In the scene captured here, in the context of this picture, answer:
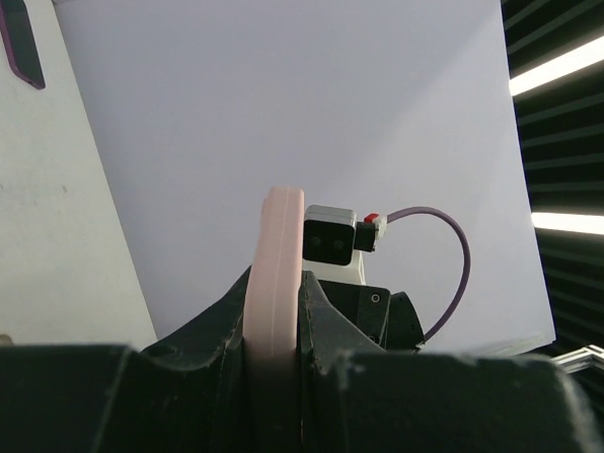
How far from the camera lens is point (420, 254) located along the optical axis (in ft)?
3.12

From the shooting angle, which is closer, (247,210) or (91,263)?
(91,263)

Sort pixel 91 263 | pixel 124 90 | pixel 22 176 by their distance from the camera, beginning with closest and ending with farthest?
pixel 22 176 → pixel 91 263 → pixel 124 90

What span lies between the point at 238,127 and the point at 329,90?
0.693ft

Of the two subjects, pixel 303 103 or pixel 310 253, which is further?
pixel 303 103

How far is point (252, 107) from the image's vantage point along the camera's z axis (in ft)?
2.74

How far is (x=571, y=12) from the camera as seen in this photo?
2.13m

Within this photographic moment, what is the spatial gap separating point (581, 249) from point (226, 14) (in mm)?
2656

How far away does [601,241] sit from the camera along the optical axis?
94.32 inches

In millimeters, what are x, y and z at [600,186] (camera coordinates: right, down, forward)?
(1663, -220, 2223)

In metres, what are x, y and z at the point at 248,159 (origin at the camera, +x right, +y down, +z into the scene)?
(-0.112, -0.141, 0.842)

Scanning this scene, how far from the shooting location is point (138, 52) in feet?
2.64

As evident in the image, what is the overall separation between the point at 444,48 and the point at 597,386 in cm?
309.5

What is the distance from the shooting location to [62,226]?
1.806 ft

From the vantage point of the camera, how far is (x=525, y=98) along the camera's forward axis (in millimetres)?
2559

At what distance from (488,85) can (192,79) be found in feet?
2.19

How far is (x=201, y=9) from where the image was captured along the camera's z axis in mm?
813

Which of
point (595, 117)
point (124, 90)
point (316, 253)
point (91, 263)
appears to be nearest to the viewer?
point (316, 253)

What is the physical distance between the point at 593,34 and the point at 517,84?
48.0 cm

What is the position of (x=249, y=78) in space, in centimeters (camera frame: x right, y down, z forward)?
(-10.9, -30.9, 83.1)

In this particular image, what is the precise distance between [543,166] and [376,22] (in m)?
2.23

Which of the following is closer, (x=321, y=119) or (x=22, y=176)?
(x=22, y=176)

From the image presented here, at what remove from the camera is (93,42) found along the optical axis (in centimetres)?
79.4
